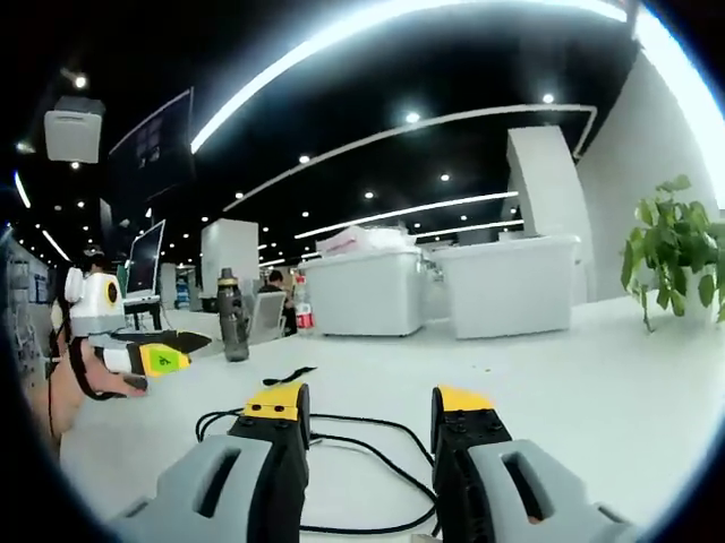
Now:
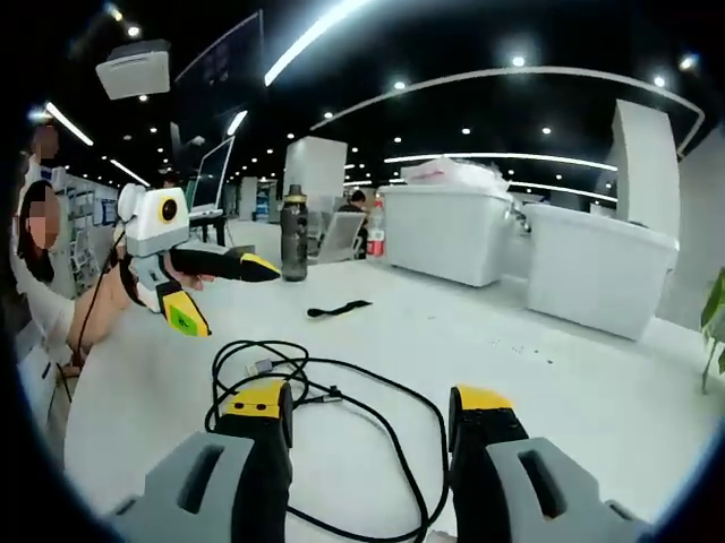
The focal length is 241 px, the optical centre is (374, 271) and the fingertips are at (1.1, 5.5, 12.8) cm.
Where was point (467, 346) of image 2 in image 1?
[413, 380]
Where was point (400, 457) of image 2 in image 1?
[393, 467]
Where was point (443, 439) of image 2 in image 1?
[423, 446]
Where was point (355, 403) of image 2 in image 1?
[337, 439]
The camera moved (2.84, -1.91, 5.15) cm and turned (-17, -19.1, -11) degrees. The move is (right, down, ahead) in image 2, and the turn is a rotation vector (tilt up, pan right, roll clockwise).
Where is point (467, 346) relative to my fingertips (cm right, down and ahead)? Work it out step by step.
Match in image 1: (413, 380)
Lens distortion: too large to triangulate
Estimated depth ≈ 32.8 cm
Right of the camera ≈ 13.8 cm
Down from the camera ≈ 11.2 cm
Offset = (right, down, depth) - fingertips = (13.8, 11.2, 32.8) - (1.1, 5.5, 12.8) = (12.7, 5.7, 20.0) cm
Is that point where the fingertips would close? no
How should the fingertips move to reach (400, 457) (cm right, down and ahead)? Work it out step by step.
Match in image 1: (393, 467)
Lens distortion: large, but it mostly cancels out here
Without the rotation = (393, 467) rotated by (17, 19.1, 11) degrees = (440, 383)
Parallax in y = 383 - 457 = -74 px
Pixels from centre = 383 - 271 = 112 px
Depth = (focal length · move down - pixels from centre · move ahead) / parallax = (241 · (-1.91) - 112 · 5.15) / (-74) = (-460.31 - 576.8) / (-74) = -1037.11 / (-74) = 14.0 cm
Right of the camera ≈ 1.9 cm
Down from the camera ≈ 14.0 cm
Offset = (right, down, depth) - fingertips = (1.9, 14.0, 14.0) - (1.1, 5.5, 12.8) = (0.8, 8.5, 1.2) cm
Is that point where the fingertips would close? no
